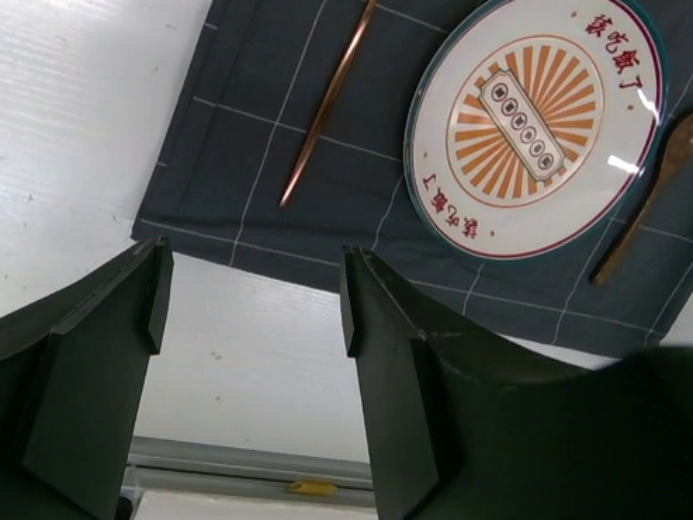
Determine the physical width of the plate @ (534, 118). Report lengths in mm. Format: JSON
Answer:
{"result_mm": 199}
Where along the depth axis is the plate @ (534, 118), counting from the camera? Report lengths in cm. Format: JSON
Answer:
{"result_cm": 38.9}
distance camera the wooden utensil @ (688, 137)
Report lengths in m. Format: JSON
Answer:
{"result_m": 0.420}
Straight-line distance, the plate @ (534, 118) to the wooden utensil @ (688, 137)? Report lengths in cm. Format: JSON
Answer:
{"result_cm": 13.8}
